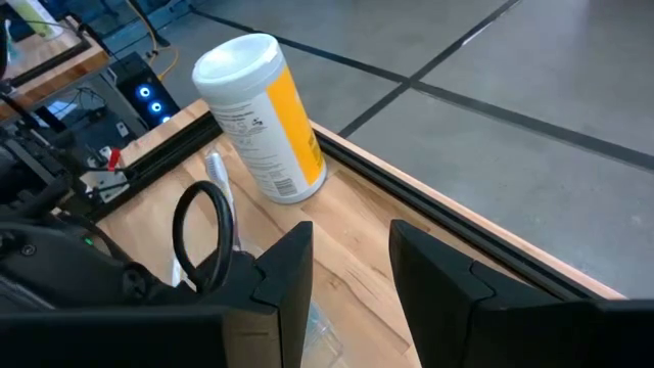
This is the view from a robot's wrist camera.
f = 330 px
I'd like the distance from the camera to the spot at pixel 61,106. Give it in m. Approx. 2.57 metres
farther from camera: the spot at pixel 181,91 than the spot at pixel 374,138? Yes
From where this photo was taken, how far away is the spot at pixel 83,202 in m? Approx. 0.58 metres
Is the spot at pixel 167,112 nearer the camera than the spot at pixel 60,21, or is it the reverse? The spot at pixel 60,21
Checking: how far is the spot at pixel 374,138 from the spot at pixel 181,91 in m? Approx. 1.86 metres
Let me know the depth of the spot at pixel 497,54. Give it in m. Approx. 1.97 metres
